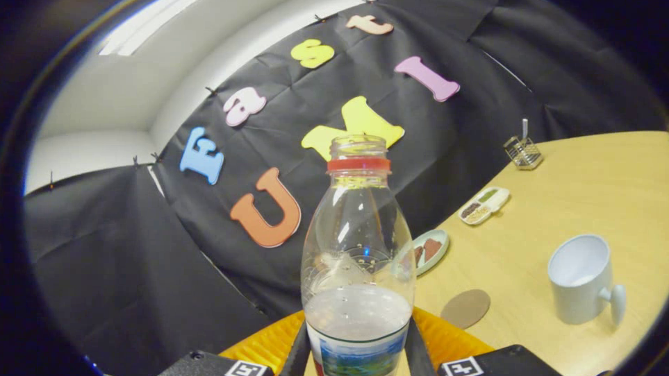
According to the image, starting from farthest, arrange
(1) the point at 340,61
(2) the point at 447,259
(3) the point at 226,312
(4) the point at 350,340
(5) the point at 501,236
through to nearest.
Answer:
(1) the point at 340,61
(3) the point at 226,312
(2) the point at 447,259
(5) the point at 501,236
(4) the point at 350,340

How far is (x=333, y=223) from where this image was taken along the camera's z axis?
96mm

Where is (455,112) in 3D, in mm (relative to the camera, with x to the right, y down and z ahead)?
(490, -386, 817)

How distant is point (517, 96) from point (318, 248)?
4.069ft

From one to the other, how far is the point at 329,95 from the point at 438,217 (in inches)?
29.54

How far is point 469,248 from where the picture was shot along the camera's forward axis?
18.59 inches

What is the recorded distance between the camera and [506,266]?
30.5 centimetres

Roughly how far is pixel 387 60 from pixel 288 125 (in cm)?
58.8

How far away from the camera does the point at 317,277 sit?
0.092 meters

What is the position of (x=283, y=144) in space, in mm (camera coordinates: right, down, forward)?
(-222, -222, 971)

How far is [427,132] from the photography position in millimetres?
829

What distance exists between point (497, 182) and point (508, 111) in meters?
0.425

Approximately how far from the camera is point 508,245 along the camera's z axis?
356mm

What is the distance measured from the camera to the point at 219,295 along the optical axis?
80.7 cm

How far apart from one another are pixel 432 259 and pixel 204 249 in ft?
3.324

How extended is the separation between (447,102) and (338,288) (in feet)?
3.280

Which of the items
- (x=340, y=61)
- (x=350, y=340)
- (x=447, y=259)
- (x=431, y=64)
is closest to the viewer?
(x=350, y=340)

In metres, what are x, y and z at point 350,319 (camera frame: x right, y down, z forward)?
(0.006, 0.065, 0.083)

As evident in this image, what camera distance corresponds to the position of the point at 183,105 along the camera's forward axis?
1211 millimetres

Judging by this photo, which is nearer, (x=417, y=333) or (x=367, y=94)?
(x=417, y=333)

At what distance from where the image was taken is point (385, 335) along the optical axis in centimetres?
8.1

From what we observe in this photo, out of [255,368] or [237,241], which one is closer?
[255,368]

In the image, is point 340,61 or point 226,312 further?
point 340,61
